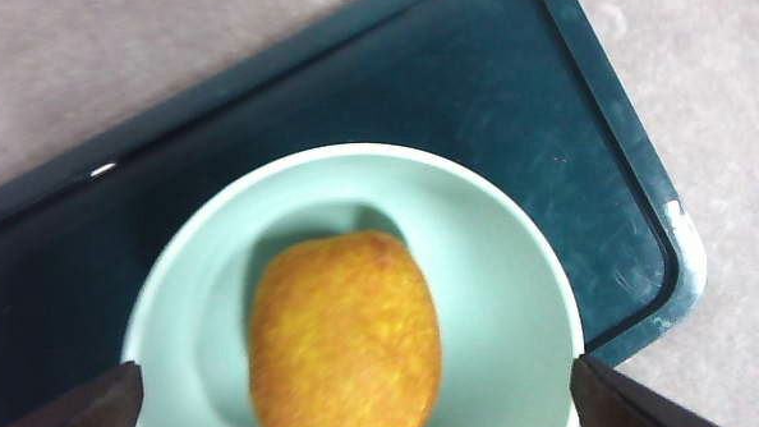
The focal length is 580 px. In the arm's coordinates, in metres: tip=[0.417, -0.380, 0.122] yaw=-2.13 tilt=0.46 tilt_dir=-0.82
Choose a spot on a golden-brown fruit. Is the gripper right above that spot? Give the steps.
Golden-brown fruit: at (344, 349)
Going straight down, the gripper lands at: (347, 354)
Error right in the picture ≈ -0.001 m
Error up in the picture ≈ 0.001 m
Picture right, in the arm's axes = (cos(yaw), sin(yaw)) = (cos(-2.13), sin(-2.13)) = (-0.531, -0.848)
Picture up, in the arm's axes = (-sin(yaw), cos(yaw)) = (0.848, -0.531)
Move = error right · picture right + error up · picture up = -0.001 · (-0.531, -0.848) + 0.001 · (0.848, -0.531) = (0.001, 0.000) m
Goal = tip + move = (0.417, -0.380) + (0.001, 0.000) = (0.418, -0.380) m
Length of the move = √(0.001² + 0.000²) = 0.001 m
Lined up (within 0.02 m)? 0.001 < 0.02, so yes
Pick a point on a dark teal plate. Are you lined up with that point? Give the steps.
Dark teal plate: at (454, 95)
Going straight down, the gripper lands at: (347, 354)
Error right in the picture ≈ 0.046 m
Error up in the picture ≈ 0.089 m
Picture right, in the arm's axes = (cos(yaw), sin(yaw)) = (cos(-2.13), sin(-2.13)) = (-0.531, -0.848)
Picture up, in the arm's axes = (-sin(yaw), cos(yaw)) = (0.848, -0.531)
Move = error right · picture right + error up · picture up = 0.046 · (-0.531, -0.848) + 0.089 · (0.848, -0.531) = (0.051, -0.086) m
Goal = tip + move = (0.417, -0.380) + (0.051, -0.086) = (0.468, -0.466) m
Length of the move = √(0.051² + (-0.086)²) = 0.100 m
Lined up (within 0.02 m)? 0.100 ≥ 0.02, so no
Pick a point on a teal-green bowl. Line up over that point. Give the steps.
Teal-green bowl: at (490, 297)
Going straight down, the gripper lands at: (347, 354)
Error right in the picture ≈ 0.049 m
Error up in the picture ≈ 0.014 m
Picture right, in the arm's axes = (cos(yaw), sin(yaw)) = (cos(-2.13), sin(-2.13)) = (-0.531, -0.848)
Picture up, in the arm's axes = (-sin(yaw), cos(yaw)) = (0.848, -0.531)
Move = error right · picture right + error up · picture up = 0.049 · (-0.531, -0.848) + 0.014 · (0.848, -0.531) = (-0.014, -0.049) m
Goal = tip + move = (0.417, -0.380) + (-0.014, -0.049) = (0.403, -0.429) m
Length of the move = √((-0.014)² + (-0.049)²) = 0.051 m
Lined up before the move (within 0.02 m)? 0.051 ≥ 0.02, so no
